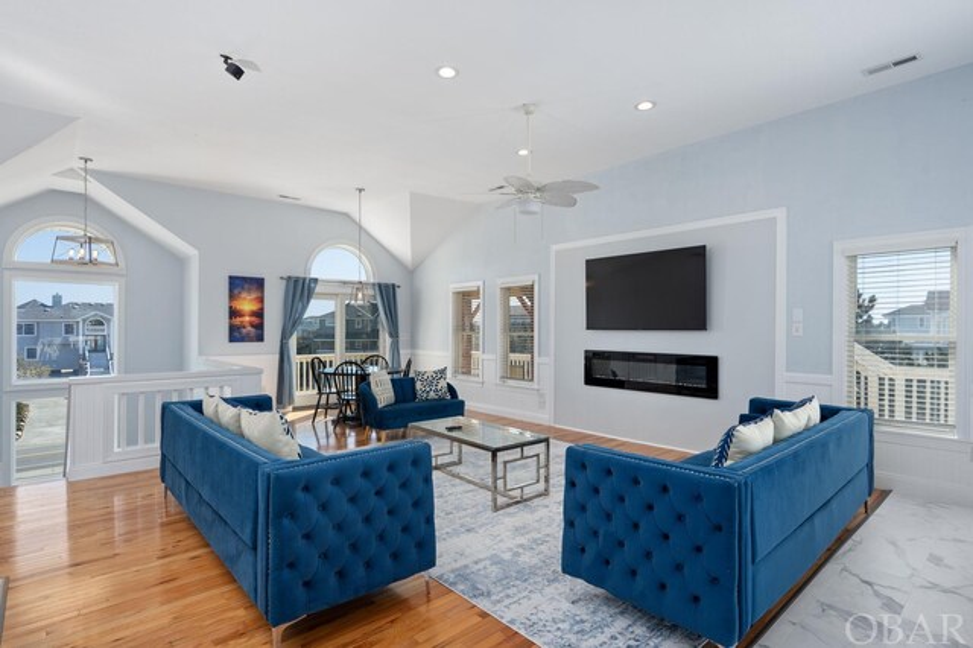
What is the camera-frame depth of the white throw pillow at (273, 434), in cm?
268.0
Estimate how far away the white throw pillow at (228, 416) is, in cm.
304.7
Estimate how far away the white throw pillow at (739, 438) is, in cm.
251.4
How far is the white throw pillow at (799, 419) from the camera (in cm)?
288.7
